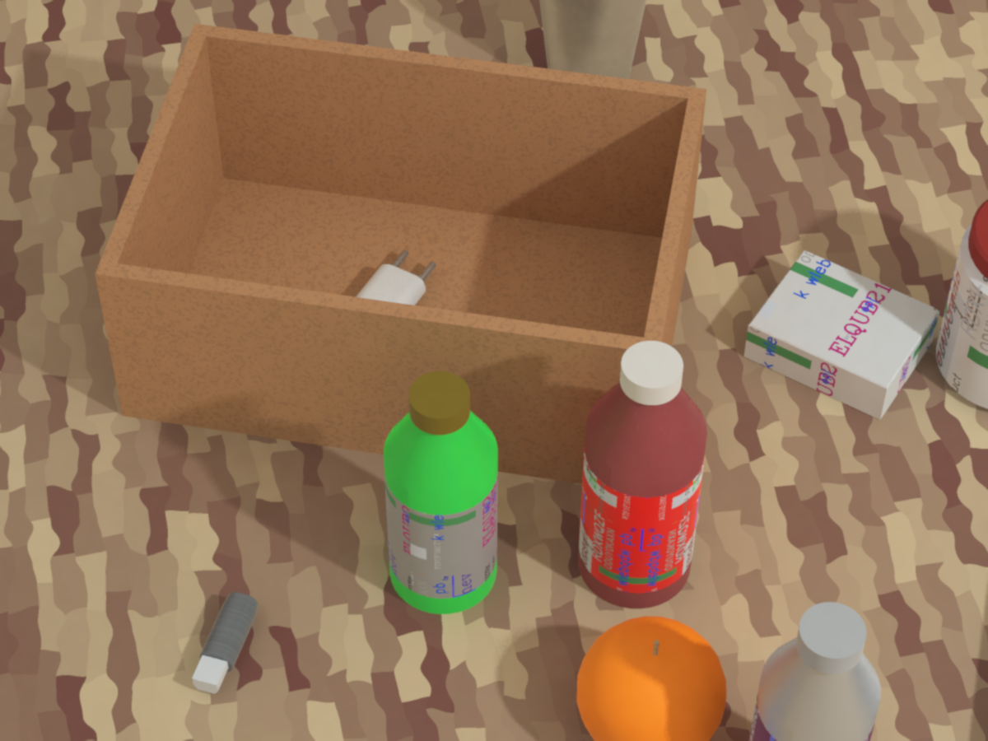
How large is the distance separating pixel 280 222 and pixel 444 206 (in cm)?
10.0

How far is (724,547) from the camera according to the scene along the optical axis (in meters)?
1.233

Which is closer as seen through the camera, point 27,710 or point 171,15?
point 27,710

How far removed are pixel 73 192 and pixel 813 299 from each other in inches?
18.06

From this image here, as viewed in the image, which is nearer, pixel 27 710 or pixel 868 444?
pixel 27 710

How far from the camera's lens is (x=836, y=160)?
1423mm

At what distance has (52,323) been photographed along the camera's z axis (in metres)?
1.334

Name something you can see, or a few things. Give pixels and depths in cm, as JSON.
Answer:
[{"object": "box", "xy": [841, 333], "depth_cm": 129.3}]

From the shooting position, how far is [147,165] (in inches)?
49.20

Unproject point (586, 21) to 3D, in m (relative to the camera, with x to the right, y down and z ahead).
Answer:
(0.057, -0.213, 1.388)

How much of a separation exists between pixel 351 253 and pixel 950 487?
0.380 metres

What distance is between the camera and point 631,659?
3.635ft

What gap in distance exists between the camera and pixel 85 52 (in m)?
1.484

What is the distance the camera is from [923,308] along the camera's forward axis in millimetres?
1306

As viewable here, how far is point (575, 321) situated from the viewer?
1.333 meters

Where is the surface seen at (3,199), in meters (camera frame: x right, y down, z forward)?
(-0.302, -0.105, 1.399)

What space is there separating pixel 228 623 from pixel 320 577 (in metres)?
0.062

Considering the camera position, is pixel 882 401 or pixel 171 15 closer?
pixel 882 401
